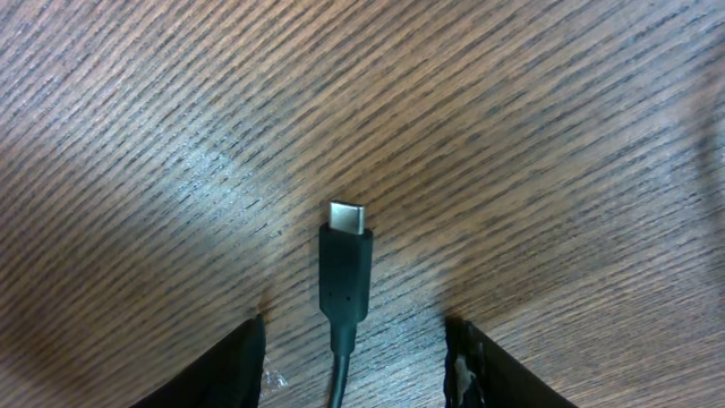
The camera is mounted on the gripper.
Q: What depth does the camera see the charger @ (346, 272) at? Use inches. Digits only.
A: 3.4
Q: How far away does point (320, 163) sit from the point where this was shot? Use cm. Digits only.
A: 8.2
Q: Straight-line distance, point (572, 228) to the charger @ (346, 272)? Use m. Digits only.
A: 0.053
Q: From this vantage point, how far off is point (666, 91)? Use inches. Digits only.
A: 2.8
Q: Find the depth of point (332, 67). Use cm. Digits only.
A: 7.4
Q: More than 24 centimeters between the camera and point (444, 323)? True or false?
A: false
